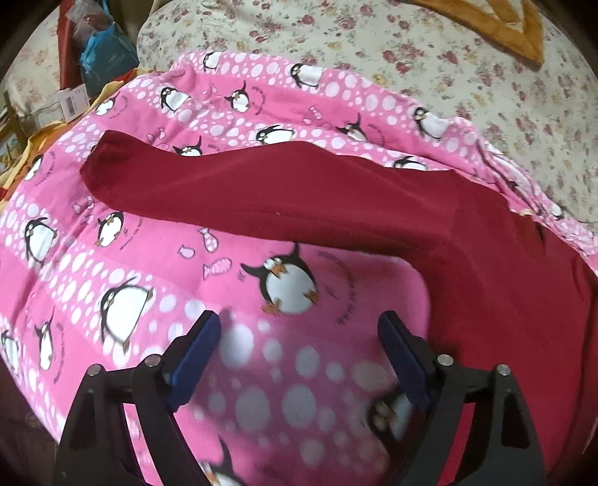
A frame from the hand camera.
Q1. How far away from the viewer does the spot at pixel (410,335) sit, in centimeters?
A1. It's 8.4 centimeters away.

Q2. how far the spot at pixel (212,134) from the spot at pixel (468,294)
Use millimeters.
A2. approx 343 millimeters

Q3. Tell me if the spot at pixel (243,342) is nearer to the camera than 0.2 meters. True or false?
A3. true

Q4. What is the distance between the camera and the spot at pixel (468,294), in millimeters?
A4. Estimated at 124 millimeters.

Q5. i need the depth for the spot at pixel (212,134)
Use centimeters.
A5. Maybe 27.7 centimeters.

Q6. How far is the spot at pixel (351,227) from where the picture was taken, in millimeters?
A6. Maybe 155 millimeters.

